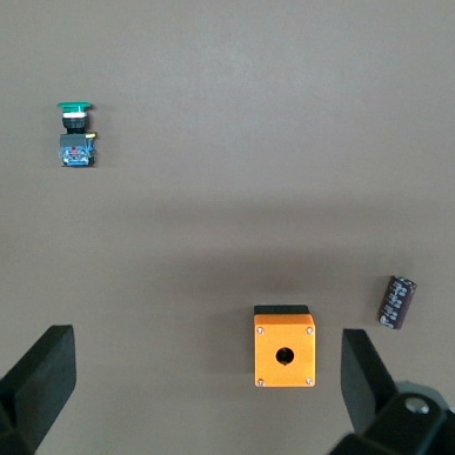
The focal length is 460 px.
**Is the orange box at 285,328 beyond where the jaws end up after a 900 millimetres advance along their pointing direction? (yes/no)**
No

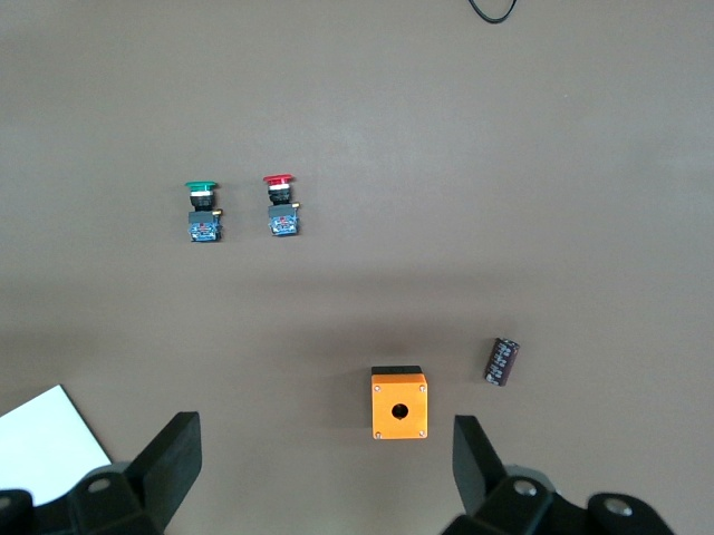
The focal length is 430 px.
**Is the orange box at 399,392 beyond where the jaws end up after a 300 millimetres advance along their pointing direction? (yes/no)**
Yes

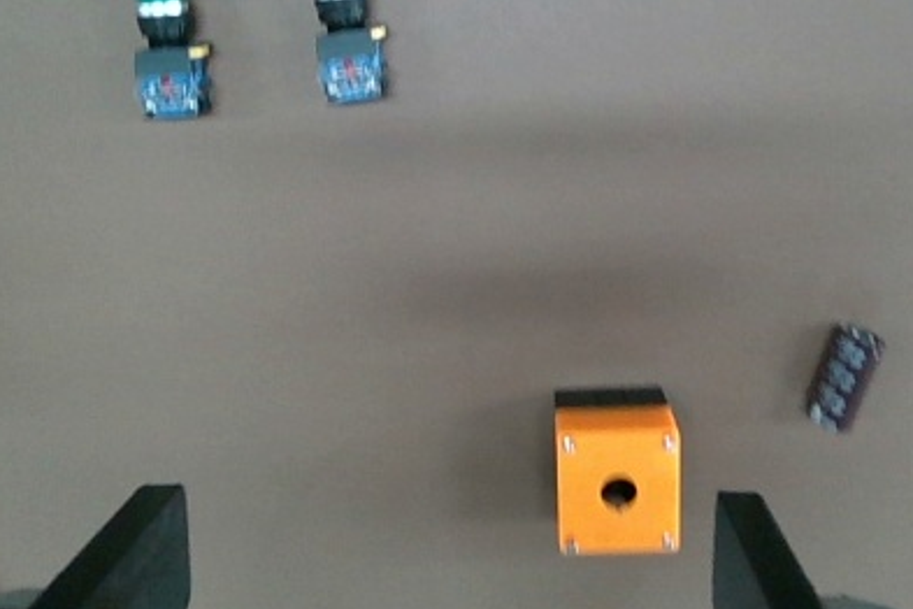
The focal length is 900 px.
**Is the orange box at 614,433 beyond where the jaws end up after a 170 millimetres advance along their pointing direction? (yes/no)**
Yes

